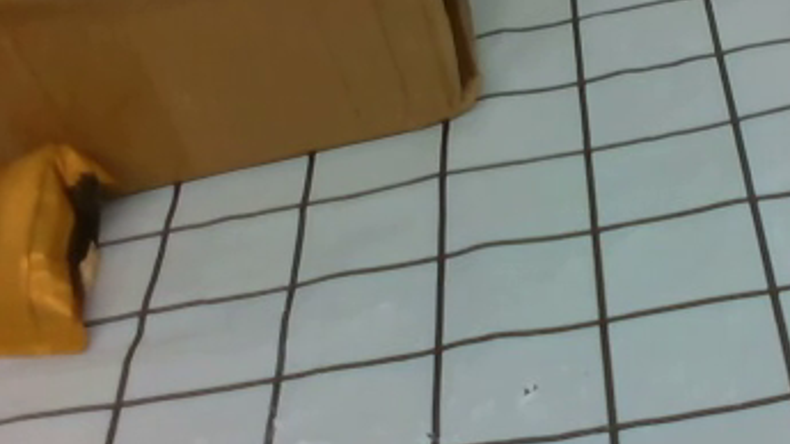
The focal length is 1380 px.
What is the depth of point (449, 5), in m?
0.498
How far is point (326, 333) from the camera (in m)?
0.441
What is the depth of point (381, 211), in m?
0.480
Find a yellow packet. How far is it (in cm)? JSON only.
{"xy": [26, 262], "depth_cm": 43.2}
